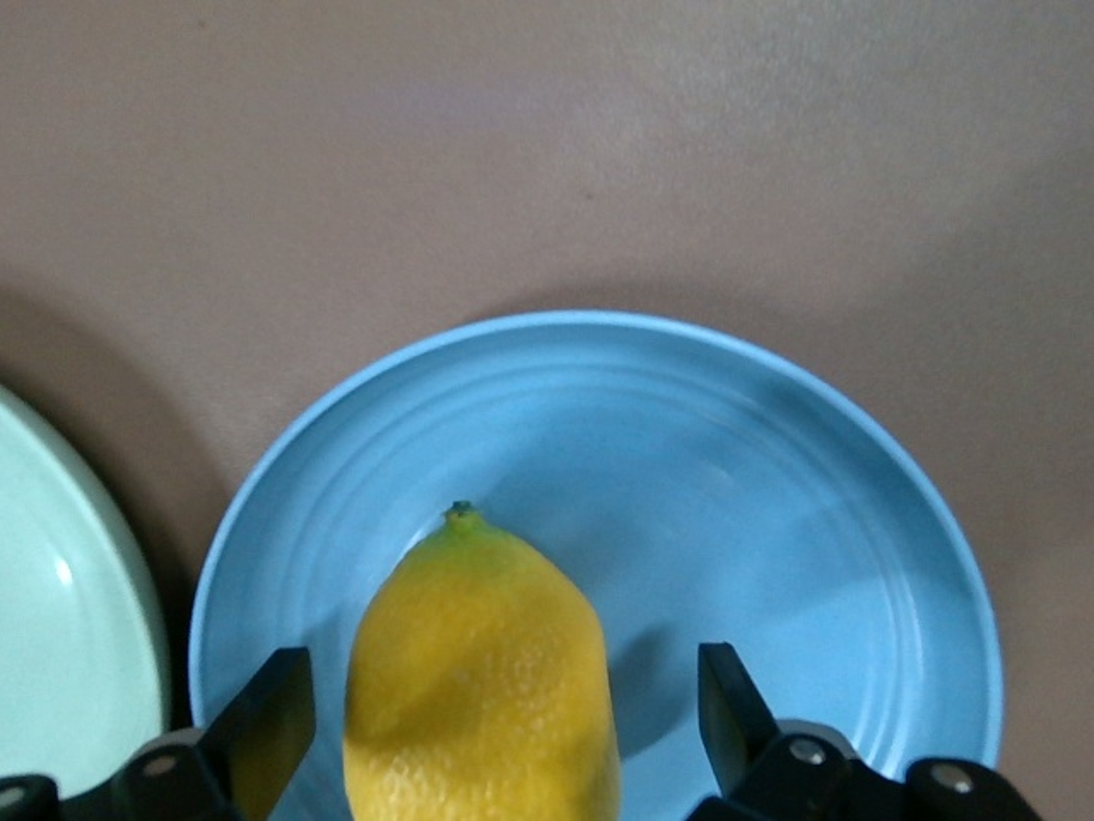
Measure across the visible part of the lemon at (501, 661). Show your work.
Real size ≈ 5.4 cm
Opposite edges: (351, 661), (605, 661)
Size in pixels = 605 − 351 = 254 px
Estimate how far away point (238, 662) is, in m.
0.171
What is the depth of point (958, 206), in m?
0.156
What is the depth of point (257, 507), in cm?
16.1
